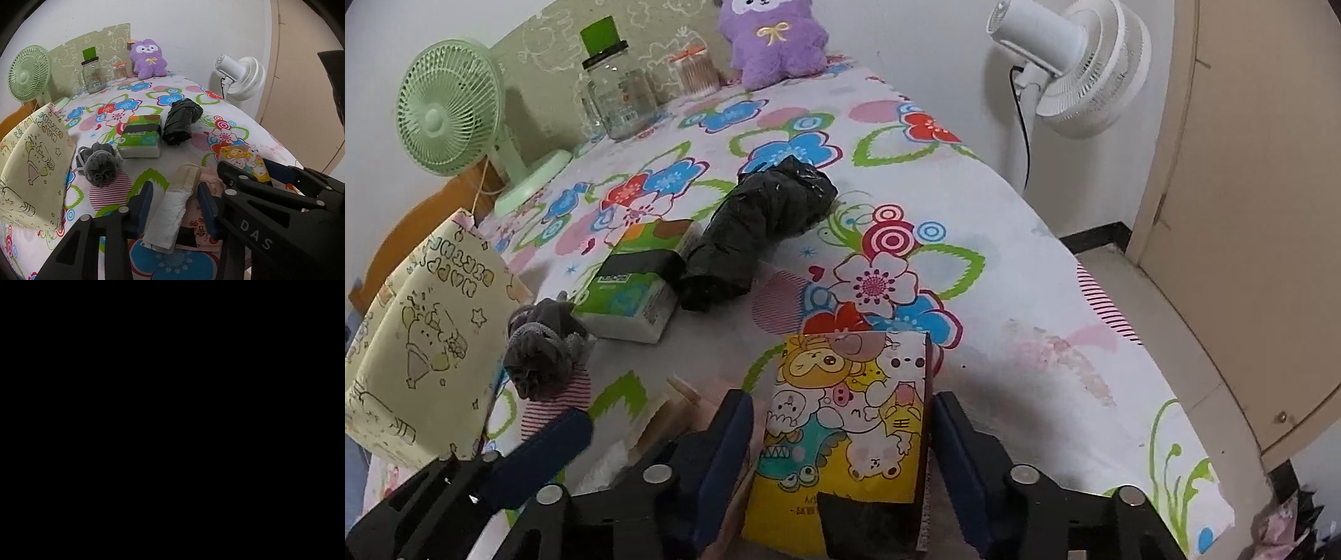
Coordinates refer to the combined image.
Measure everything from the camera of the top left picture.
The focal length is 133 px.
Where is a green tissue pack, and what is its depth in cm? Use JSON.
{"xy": [140, 138], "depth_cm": 16.5}
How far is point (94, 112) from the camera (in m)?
0.287
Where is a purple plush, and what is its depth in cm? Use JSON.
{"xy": [149, 57], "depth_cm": 42.6}
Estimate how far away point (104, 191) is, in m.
0.140
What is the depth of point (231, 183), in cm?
10.7
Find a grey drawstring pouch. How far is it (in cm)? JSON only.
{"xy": [99, 166], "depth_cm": 12.6}
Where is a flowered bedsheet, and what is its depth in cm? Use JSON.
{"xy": [151, 168], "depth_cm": 16.3}
